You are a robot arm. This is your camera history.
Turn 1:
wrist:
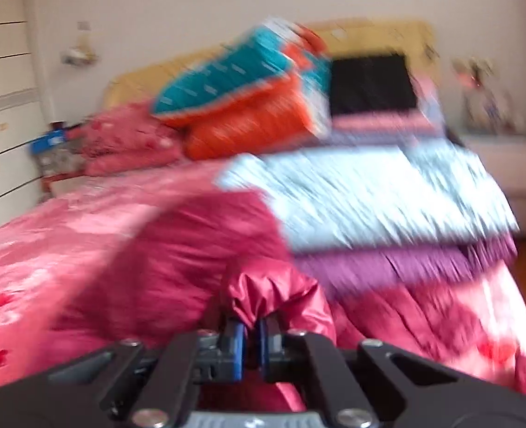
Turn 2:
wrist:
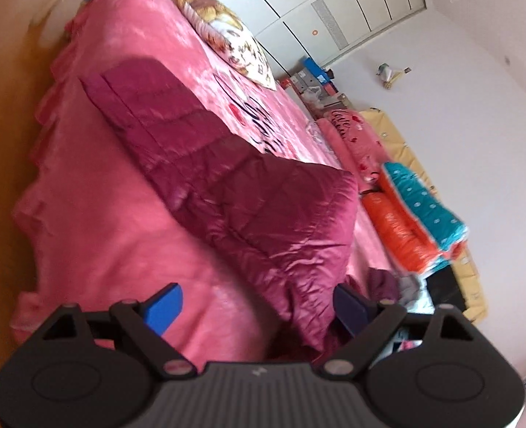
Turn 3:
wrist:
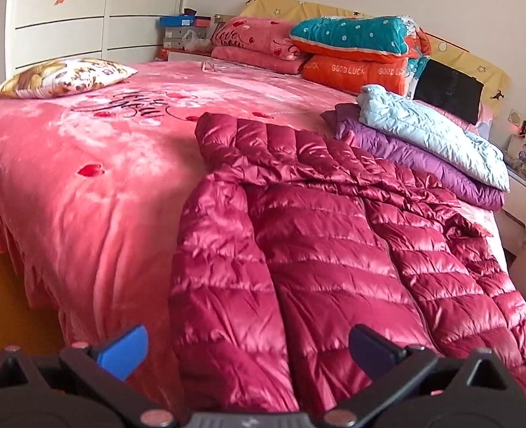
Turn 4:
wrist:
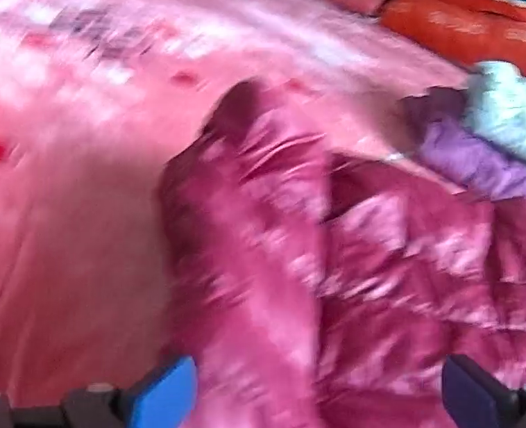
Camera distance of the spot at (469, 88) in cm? 72.8
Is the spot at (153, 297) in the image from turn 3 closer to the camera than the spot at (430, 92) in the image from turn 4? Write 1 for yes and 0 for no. 1
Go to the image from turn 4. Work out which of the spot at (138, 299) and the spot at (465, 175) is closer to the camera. spot at (138, 299)
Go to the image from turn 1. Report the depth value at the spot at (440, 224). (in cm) 39.5
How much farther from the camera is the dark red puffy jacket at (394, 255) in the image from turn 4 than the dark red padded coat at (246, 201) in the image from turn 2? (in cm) 8.1
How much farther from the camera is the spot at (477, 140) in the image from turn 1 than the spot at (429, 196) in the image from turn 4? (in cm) 82.5
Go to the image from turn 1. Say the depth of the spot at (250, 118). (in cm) 119.9
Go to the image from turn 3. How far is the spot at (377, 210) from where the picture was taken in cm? 40.2
